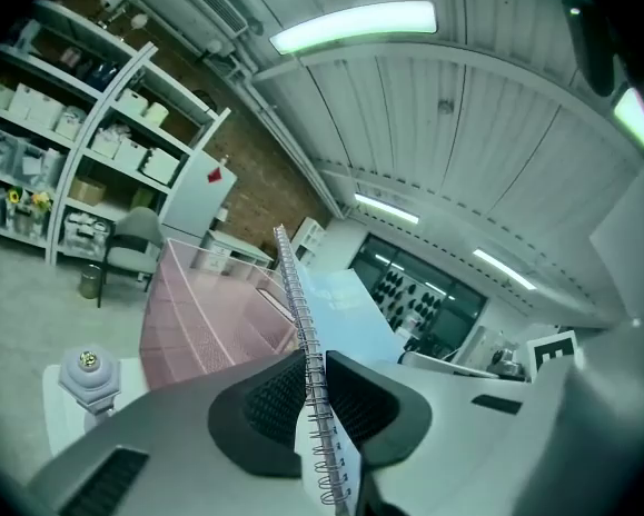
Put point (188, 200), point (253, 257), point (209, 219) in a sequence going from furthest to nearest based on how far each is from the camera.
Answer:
point (253, 257), point (209, 219), point (188, 200)

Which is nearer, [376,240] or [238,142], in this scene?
[238,142]

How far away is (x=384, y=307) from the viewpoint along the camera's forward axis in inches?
160.90

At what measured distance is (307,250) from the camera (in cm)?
451.2

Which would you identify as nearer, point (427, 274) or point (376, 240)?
point (427, 274)

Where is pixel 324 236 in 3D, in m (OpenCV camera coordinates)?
(0.063, -0.610, 4.701)

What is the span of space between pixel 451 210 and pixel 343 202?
10.045 feet

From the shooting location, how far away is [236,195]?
7.985 ft

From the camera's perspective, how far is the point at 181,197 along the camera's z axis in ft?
4.45

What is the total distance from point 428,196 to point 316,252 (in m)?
3.27

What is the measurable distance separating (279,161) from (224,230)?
1.57 meters

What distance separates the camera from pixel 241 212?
266.2 cm

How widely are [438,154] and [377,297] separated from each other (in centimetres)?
346.5

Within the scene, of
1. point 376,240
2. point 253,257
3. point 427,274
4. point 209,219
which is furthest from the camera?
point 376,240

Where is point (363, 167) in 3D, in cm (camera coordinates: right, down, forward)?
(71.7, -157.2, 271.0)

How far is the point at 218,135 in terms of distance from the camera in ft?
5.80

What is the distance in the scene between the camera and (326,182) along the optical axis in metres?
4.04

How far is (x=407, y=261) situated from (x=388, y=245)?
67.5cm

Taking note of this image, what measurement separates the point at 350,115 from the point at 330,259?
348.3 cm

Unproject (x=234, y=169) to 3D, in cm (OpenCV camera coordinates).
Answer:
(-130.3, -135.3, 220.4)

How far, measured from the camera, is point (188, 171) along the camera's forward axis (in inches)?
50.93

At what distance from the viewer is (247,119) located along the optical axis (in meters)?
1.95

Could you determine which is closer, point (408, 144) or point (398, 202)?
point (408, 144)
